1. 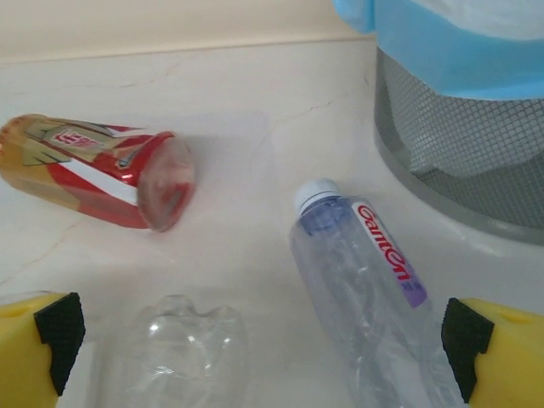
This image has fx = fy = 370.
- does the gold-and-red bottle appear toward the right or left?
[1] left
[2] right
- [1]
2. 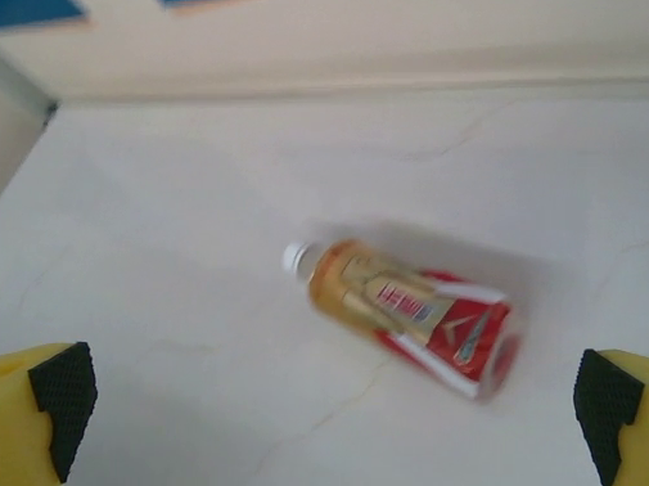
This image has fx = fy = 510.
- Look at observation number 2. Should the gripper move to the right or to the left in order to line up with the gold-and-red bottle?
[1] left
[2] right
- [2]
